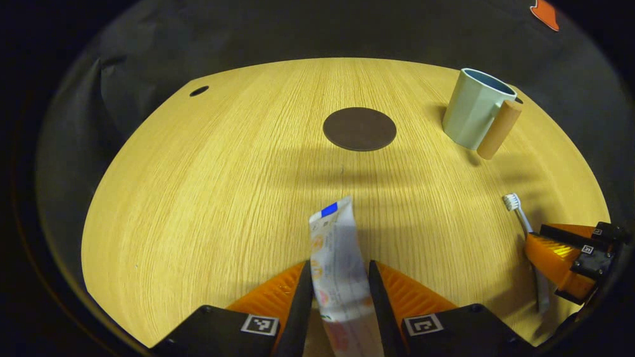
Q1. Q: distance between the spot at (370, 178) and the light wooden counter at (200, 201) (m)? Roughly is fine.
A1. About 0.18 m apart.

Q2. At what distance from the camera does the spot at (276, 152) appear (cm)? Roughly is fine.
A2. Close to 22 cm.

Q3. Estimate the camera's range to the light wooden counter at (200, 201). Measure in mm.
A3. About 193 mm from the camera.

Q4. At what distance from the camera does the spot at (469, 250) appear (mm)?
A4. The depth is 128 mm.

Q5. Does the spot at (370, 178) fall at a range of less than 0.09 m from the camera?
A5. no

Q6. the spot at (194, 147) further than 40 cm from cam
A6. no

